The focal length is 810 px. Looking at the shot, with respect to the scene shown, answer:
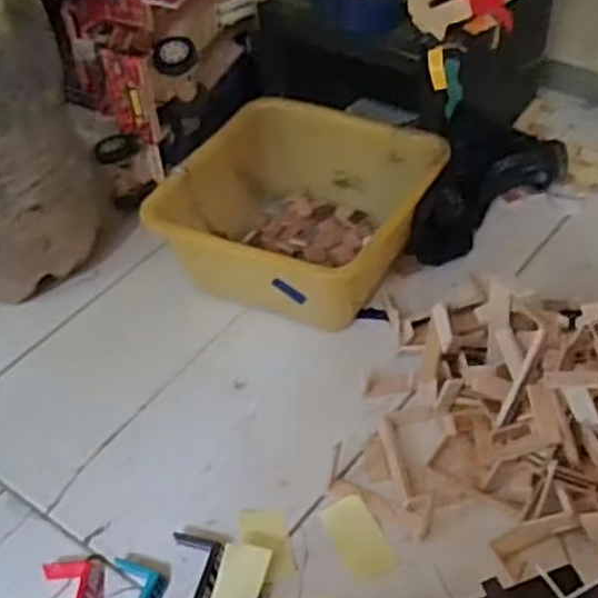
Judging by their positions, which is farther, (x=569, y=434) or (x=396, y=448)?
(x=396, y=448)

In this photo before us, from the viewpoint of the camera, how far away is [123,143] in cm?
102.9

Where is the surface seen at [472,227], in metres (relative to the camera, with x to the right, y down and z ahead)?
(0.208, -0.082, 0.976)

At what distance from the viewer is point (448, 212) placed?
0.919 metres

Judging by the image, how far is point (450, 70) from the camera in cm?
91.5

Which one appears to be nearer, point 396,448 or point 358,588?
point 358,588

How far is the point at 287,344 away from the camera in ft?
2.918

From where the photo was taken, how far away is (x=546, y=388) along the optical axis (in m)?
0.658

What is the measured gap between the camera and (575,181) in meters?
1.049

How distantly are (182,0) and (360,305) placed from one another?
15.49 inches

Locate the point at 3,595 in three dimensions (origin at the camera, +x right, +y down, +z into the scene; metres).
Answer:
(-0.267, 0.268, 0.709)

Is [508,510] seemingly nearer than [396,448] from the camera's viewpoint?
Yes

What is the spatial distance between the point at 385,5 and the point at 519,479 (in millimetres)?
542

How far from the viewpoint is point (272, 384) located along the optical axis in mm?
850

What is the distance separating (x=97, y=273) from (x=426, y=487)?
0.492 metres

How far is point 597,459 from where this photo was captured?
681 millimetres

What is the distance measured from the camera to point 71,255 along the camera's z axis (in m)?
0.944

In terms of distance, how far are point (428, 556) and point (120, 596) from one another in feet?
0.894

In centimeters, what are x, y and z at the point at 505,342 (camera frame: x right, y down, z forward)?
(18.7, 4.2, 72.6)

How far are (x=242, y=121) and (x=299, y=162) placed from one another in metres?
0.082

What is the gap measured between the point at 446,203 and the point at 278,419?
12.19 inches
